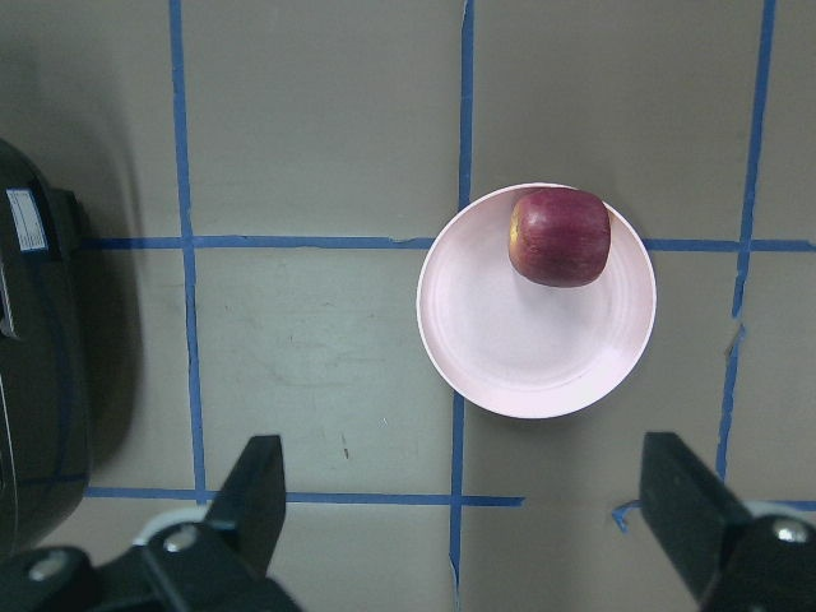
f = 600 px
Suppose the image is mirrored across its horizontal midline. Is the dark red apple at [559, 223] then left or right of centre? Right
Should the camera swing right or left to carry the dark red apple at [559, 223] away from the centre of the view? Left
